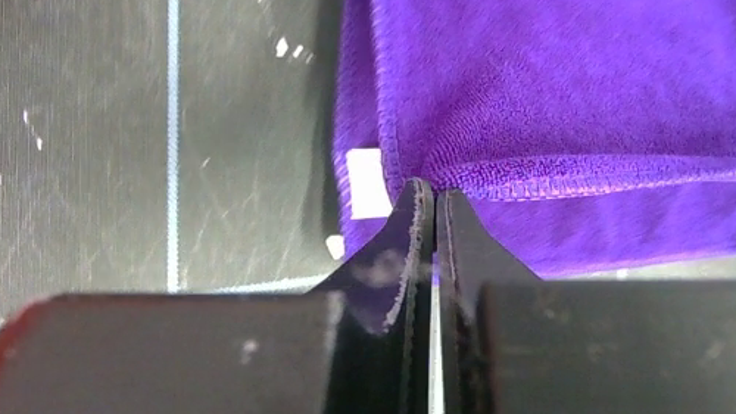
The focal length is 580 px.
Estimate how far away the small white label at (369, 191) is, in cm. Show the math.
Actual size ≈ 2.5 cm
Edge pixels: (365, 149), (372, 217)
Size in pixels = sqrt((372 - 365)^2 + (217 - 149)^2) = 68 px
Depth = focal length * actual size / size in pixels = 580 * 2.5 / 68 = 21.3 cm
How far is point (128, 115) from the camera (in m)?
0.180
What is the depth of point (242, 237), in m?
0.201
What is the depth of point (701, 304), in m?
0.034
